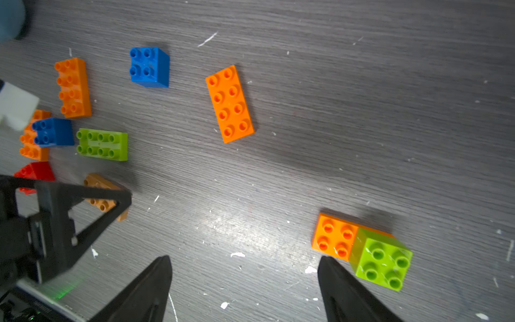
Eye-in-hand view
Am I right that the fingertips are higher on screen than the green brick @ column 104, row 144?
No.
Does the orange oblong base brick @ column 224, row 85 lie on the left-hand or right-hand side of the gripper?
Left.
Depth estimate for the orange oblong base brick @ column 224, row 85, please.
Depth: 17 cm.
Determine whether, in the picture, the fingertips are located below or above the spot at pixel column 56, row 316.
The fingertips appear above the spot at pixel column 56, row 316 in the picture.
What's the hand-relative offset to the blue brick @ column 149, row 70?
10 cm to the left, 8 cm up and 13 cm forward to reach the blue brick @ column 149, row 70.
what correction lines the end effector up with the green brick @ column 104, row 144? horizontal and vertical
18 cm to the left and 1 cm up.
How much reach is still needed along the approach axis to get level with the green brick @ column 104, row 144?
14 cm.
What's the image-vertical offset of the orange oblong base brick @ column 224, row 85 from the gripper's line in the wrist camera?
Nudge it 7 cm up.
